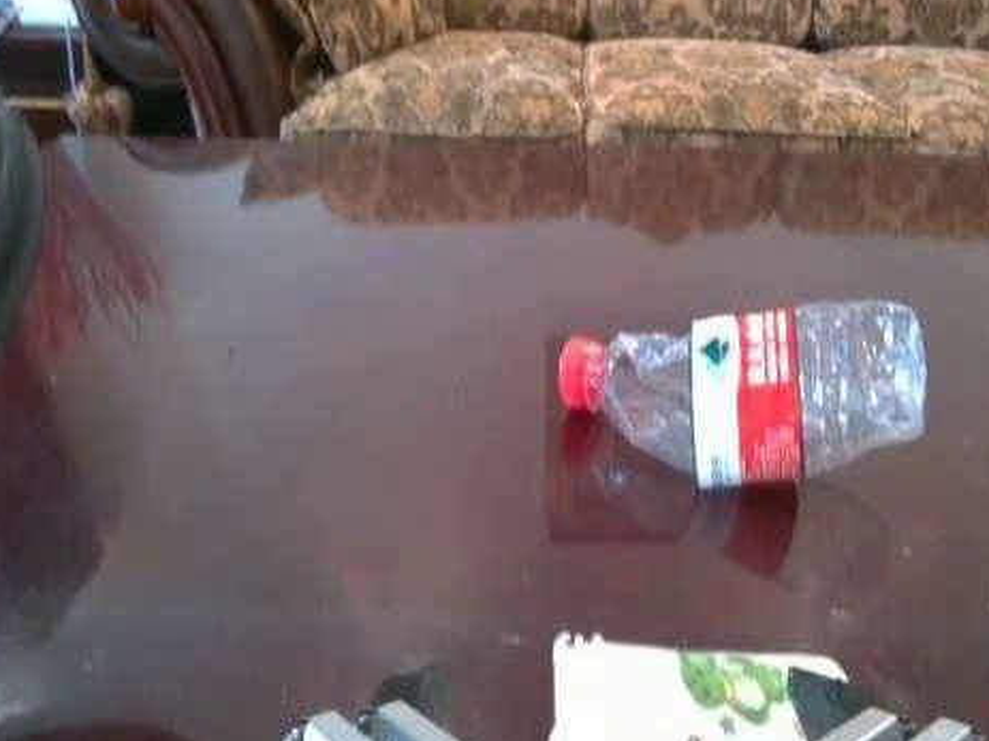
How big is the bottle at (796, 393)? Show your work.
Actual size ≈ 17.3 cm
Endpoints: (610, 417), (926, 377)
Size in the image = √((926 - 610)² + (417 - 377)²) = 319 px
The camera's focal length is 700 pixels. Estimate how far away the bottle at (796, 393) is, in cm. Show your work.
Depth = focal length · actual size / size in the image = 700 · 17.3 / 319 = 38.0 cm
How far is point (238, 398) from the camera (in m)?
0.45
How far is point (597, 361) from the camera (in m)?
0.43
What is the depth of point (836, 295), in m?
0.57
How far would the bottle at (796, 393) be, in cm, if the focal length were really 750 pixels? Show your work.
Depth = focal length · actual size / size in the image = 750 · 17.3 / 319 = 40.7 cm
